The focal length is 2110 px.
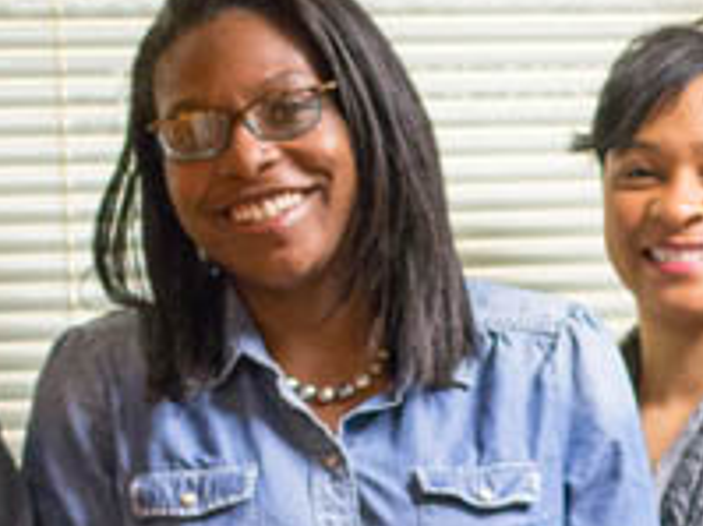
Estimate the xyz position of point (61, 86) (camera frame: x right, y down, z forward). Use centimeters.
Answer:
(-37, -23, 282)

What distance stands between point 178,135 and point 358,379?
30 centimetres

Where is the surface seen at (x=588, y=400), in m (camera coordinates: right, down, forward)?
(0.24, 0.14, 2.15)

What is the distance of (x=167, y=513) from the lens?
2108mm

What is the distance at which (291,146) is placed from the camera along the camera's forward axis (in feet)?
6.82

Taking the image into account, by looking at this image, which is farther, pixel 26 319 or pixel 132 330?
pixel 26 319

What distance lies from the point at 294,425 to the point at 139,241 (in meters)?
0.35

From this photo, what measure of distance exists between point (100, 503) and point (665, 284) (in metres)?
0.63

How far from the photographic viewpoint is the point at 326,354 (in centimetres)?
218

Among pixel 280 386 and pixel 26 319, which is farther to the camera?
pixel 26 319

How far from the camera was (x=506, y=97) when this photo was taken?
2.87m

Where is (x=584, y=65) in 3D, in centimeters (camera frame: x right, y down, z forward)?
(32, -27, 287)

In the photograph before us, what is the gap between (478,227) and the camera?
113 inches

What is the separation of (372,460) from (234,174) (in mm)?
314

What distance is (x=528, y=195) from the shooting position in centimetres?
288

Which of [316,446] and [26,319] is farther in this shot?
[26,319]

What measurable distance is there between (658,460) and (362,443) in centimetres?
38

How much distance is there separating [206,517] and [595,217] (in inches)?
38.3

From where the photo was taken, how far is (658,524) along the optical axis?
7.19 feet

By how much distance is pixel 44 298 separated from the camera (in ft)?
9.32

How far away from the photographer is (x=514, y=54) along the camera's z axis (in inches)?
113
